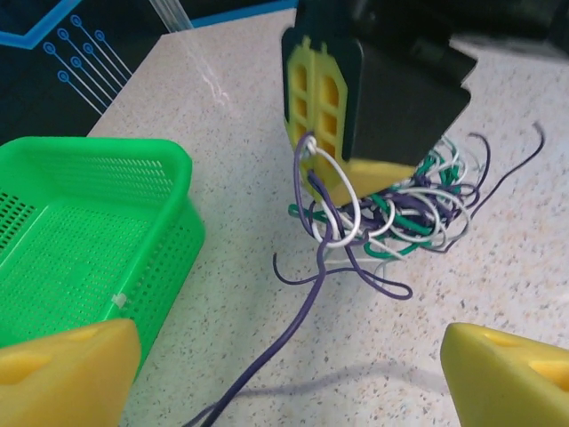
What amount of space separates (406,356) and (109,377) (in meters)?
0.221

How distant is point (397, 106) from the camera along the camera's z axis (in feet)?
0.375

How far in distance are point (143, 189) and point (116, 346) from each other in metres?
0.339

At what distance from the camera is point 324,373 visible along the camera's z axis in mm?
262

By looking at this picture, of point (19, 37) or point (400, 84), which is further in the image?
point (19, 37)

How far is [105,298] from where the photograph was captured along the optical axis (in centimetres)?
37.4

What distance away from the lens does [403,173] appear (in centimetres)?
13.3

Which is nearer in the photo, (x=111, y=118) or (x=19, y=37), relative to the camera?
(x=19, y=37)

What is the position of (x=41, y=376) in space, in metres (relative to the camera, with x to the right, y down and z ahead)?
(-0.045, 0.030, 0.064)

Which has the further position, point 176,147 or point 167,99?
point 167,99

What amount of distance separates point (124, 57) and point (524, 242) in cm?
71.0

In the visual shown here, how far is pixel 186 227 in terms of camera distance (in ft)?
1.062

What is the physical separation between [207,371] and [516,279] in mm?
254

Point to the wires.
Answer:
(401, 213)

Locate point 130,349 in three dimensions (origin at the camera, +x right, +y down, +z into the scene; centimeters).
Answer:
(-4.1, 3.6, 9.1)

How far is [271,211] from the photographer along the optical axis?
0.366 m

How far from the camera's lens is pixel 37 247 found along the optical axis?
0.467 m

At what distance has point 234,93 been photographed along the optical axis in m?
0.514
